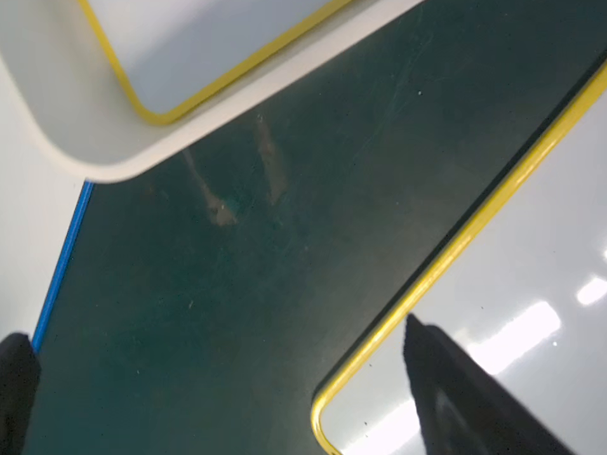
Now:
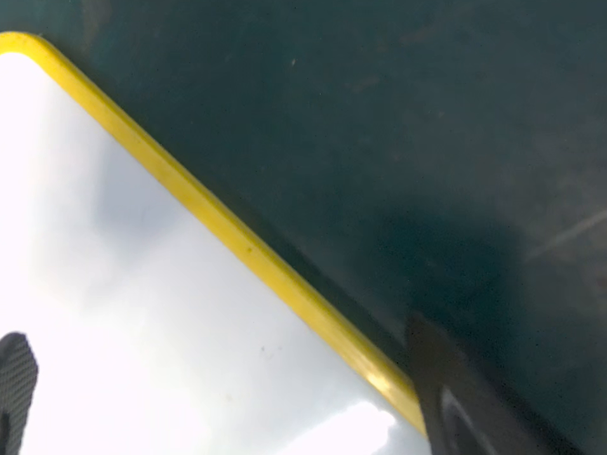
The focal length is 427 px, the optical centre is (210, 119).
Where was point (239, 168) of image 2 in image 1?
[362, 259]
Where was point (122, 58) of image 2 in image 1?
[295, 208]
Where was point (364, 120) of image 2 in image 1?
[421, 237]
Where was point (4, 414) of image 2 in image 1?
on the gripper
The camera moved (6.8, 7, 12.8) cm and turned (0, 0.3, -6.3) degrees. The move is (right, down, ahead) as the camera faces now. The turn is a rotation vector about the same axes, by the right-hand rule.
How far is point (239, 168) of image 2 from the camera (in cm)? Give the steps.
Match in image 1: (362, 259)
Lens distortion: small, but non-square pixels can throw off triangulation
Depth ≈ 11.1 cm
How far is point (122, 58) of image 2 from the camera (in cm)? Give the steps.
Match in image 1: (295, 208)
Lens distortion: small
With the camera's turn undone = (295, 208) rotated by (0, -0.3, 6.3) degrees = (282, 217)
Disparity in x = 282 − 122 = 160 px
Pixels from centre = 282 − 210 = 72 px
Depth = (focal length × move right − pixels from centre × move ahead) / disparity = (427 × 6.8 − 72 × 12.8) / 160 = (2903.6 − 921.6) / 160 = 1982 / 160 = 12.4 cm
